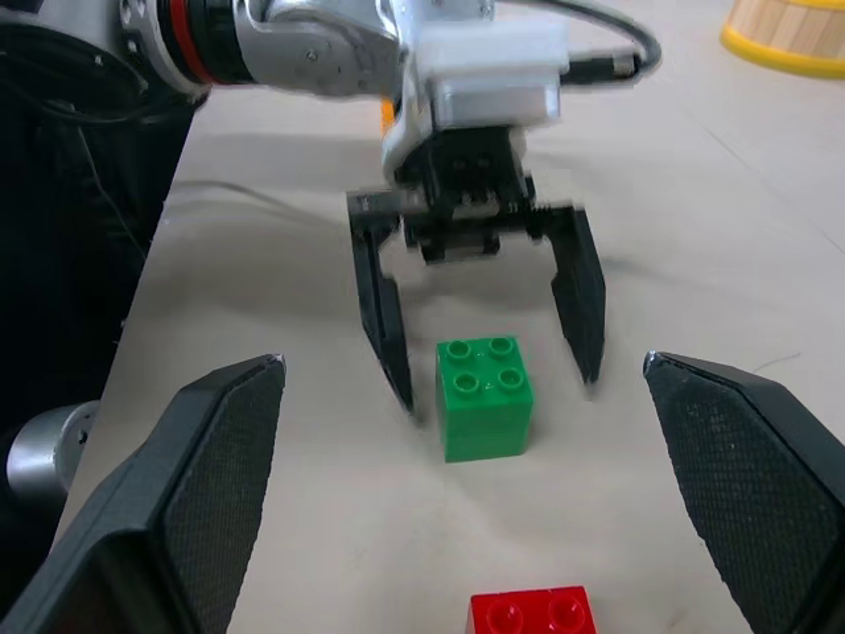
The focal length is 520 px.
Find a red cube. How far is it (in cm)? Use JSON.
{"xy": [531, 613], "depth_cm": 13.4}
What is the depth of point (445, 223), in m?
0.22
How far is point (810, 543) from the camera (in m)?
0.06
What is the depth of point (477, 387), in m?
0.18
